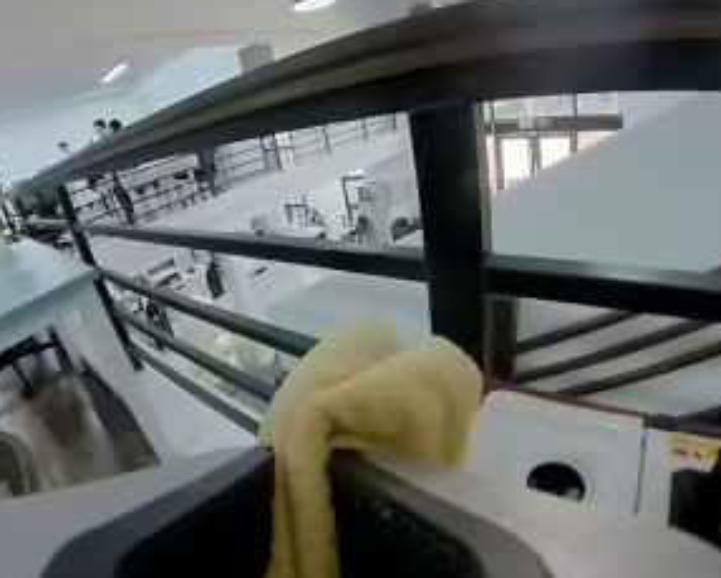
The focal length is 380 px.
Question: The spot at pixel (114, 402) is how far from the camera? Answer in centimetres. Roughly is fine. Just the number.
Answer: 146

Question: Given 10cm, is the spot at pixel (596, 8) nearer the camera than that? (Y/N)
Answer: N.

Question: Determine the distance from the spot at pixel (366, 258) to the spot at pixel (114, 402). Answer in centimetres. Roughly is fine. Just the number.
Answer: 158

